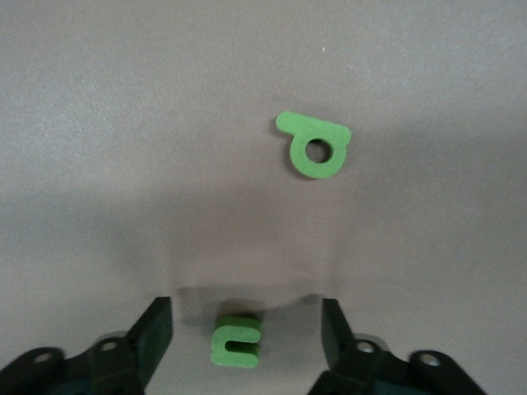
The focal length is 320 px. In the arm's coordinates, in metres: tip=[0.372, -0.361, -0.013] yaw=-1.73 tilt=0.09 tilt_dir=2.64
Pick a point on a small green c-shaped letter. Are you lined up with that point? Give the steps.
Small green c-shaped letter: at (236, 335)
Where the gripper would land: (246, 321)
Error right in the image ~ -0.003 m
Error up in the image ~ 0.000 m
Image right, in the arm's axes = (cos(yaw), sin(yaw)) = (cos(-1.73), sin(-1.73)) = (-0.159, -0.987)
Image up, in the arm's axes = (-sin(yaw), cos(yaw)) = (0.987, -0.159)
Move = error right * image right + error up * image up = -0.003 * (-0.159, -0.987) + 0.000 * (0.987, -0.159) = (0.000, 0.003) m
Goal = tip + move = (0.372, -0.361) + (0.000, 0.003) = (0.372, -0.358) m
Distance to move = sqrt(0.000**2 + 0.003**2) = 0.003 m
Lined up (within 0.02 m)? 0.003 < 0.02, so yes
